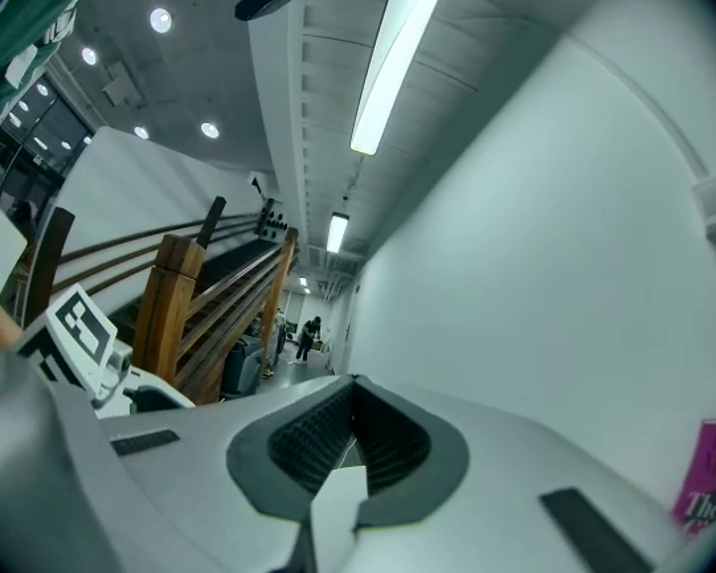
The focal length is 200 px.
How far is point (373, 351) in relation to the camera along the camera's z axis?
1.863 metres

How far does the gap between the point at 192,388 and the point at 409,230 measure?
2.114 metres

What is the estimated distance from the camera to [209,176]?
234.8 cm

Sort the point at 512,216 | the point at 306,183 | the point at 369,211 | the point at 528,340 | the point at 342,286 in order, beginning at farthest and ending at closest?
1. the point at 342,286
2. the point at 369,211
3. the point at 306,183
4. the point at 512,216
5. the point at 528,340

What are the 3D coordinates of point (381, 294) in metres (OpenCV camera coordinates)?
(0.250, 0.084, 2.080)

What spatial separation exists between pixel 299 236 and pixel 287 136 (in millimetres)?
1999

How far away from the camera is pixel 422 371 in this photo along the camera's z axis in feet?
3.214

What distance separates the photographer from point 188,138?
2.375 m

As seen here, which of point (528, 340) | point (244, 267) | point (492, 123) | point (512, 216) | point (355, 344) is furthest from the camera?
point (355, 344)

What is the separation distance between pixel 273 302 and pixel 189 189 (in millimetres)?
1960

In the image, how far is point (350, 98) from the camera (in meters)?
1.091

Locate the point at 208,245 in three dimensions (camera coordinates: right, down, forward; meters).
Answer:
(-2.549, -0.690, 2.894)

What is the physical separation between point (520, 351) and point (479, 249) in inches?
17.55

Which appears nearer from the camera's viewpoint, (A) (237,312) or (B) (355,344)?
(A) (237,312)

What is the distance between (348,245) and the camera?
350.1 centimetres

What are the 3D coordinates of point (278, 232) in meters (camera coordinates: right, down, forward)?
(-2.299, -1.569, 5.437)

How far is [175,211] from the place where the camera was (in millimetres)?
1920

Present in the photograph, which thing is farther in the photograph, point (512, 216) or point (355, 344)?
point (355, 344)

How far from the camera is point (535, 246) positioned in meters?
0.492

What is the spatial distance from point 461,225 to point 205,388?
7.043 feet

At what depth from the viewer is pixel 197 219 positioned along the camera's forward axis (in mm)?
2409

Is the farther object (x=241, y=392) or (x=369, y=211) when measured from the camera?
(x=369, y=211)

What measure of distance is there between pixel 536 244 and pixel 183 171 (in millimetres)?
3306
